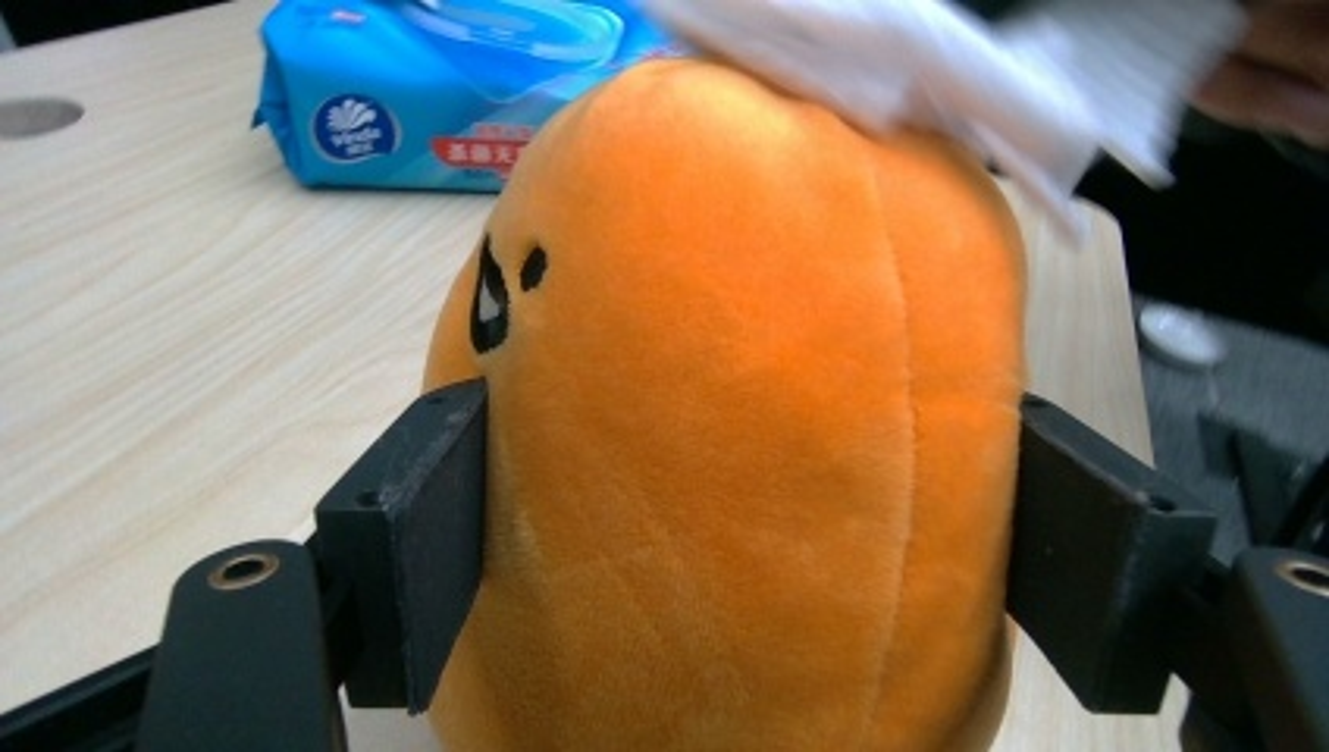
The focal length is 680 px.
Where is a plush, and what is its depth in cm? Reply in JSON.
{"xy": [738, 424], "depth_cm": 6.4}
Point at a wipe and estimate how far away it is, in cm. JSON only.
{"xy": [941, 73], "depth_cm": 7.3}
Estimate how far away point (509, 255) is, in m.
0.079
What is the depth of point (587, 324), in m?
0.069
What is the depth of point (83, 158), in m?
0.304
